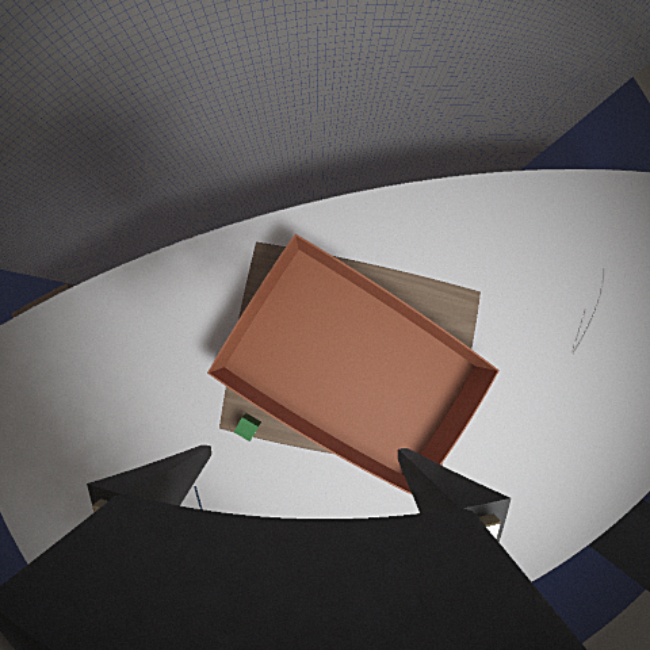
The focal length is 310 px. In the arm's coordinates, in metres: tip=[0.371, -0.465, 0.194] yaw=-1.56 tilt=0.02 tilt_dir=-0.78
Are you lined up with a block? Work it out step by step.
Block: pixel (247, 427)
Where the gripper would land: (311, 383)
Offset right in the image ≈ -0.084 m
Offset up in the image ≈ -0.056 m
Image right, in the arm's axes = (cos(yaw), sin(yaw)) = (cos(-1.56), sin(-1.56)) = (0.011, -1.000)
Image up, in the arm's axes = (-sin(yaw), cos(yaw)) = (1.000, 0.011)
Move = offset right * image right + offset up * image up = -0.084 * (0.011, -1.000) + (-0.056) * (1.000, 0.011) = (-0.057, 0.083) m
Goal = tip + move = (0.371, -0.465) + (-0.057, 0.083) = (0.314, -0.382) m
Distance to move = sqrt((-0.057)^2 + 0.083^2) = 0.101 m
Lined up (within 0.02 m)? 0.101 >= 0.02, so no
